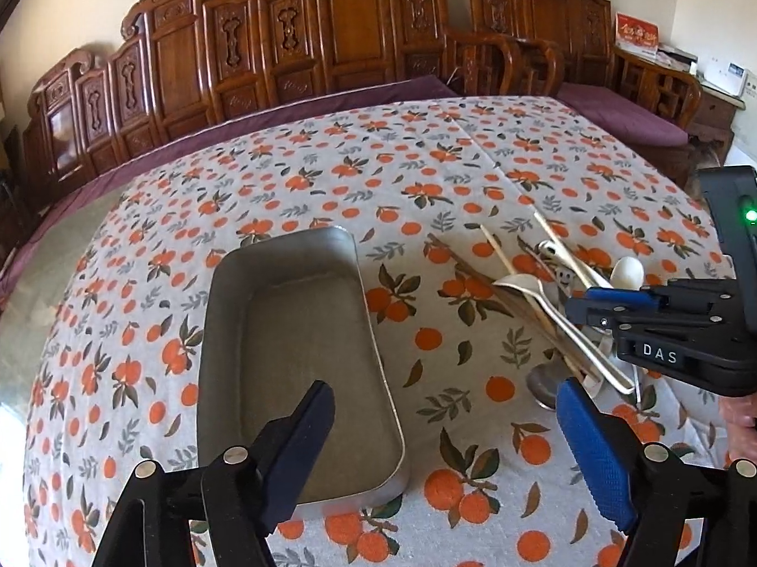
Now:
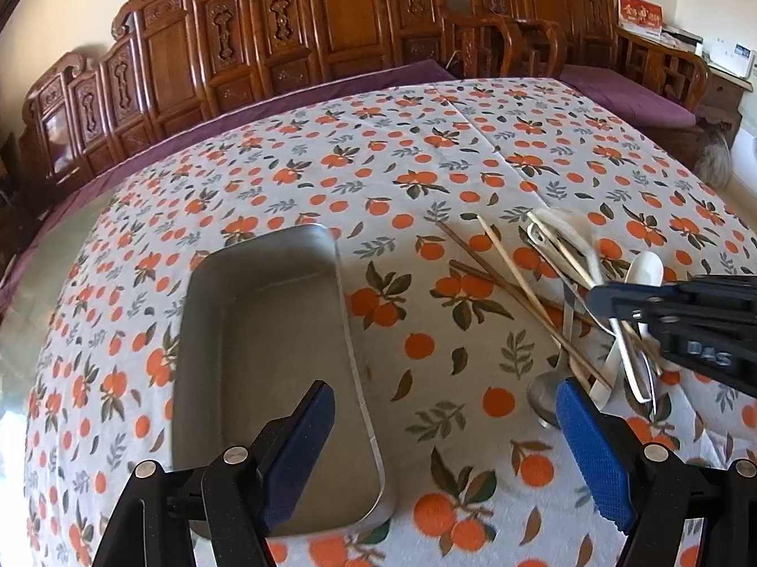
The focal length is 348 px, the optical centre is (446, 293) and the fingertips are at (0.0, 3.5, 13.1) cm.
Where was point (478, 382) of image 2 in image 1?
[481, 371]
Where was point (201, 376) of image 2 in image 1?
[222, 365]
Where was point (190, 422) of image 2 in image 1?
[212, 406]
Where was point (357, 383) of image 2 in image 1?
[380, 367]
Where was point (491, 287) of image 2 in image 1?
[492, 289]
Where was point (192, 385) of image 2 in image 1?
[215, 372]
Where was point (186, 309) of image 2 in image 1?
[209, 300]
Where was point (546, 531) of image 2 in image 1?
[545, 505]
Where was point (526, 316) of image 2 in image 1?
[524, 315]
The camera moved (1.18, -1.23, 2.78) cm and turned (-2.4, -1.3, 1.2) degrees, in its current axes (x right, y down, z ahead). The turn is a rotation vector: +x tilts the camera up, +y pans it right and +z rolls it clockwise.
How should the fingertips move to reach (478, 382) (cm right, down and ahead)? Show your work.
Same point in image 1: (481, 371)
Lens distortion: small
With the camera's turn undone = (481, 371) rotated by (2.4, 1.3, -1.2) degrees = (490, 355)
Parallax in y = 355 - 382 = -27 px
Pixels from centre = 355 - 293 = 62 px
Depth = (focal length · move down - pixels from centre · move ahead) / parallax = (348 · (-1.23) - 62 · 2.78) / (-27) = (-428.04 - 172.36) / (-27) = -600.4 / (-27) = 22.2 cm
Right of the camera = (x - centre x) · depth / focal length = (478 - 446) · 22.2 / 348 = 2.0 cm
Down from the camera = (y - centre y) · depth / focal length = (382 - 293) · 22.2 / 348 = 5.7 cm
Offset = (right, down, depth) - fingertips = (2.0, 5.7, 22.2) - (0.0, 3.5, 13.1) = (2.0, 2.2, 9.1) cm
Between the fingers? no
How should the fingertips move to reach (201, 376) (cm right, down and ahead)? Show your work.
Same point in image 1: (222, 365)
Lens distortion: too large to triangulate
Estimated depth ≈ 19.3 cm
Right of the camera ≈ -17.0 cm
Down from the camera ≈ 5.8 cm
Offset = (right, down, depth) - fingertips = (-17.0, 5.8, 19.3) - (0.0, 3.5, 13.1) = (-17.0, 2.3, 6.2) cm
Between the fingers? no
